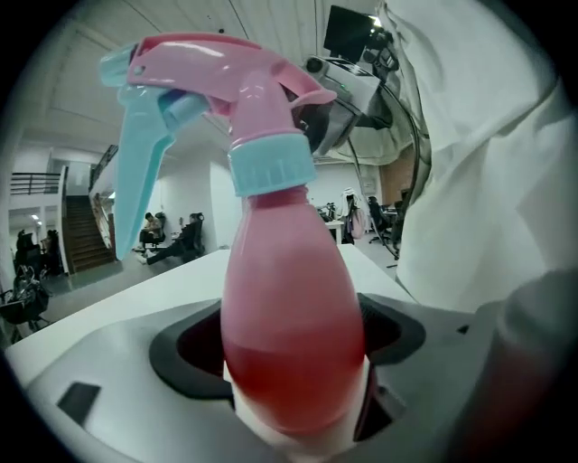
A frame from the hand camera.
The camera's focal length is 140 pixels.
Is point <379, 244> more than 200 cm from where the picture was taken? Yes.
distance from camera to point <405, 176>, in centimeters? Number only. 277.5
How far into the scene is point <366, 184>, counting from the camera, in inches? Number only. 165.5
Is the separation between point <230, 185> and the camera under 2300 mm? No.
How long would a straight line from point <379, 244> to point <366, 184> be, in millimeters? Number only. 2171
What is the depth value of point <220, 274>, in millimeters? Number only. 432
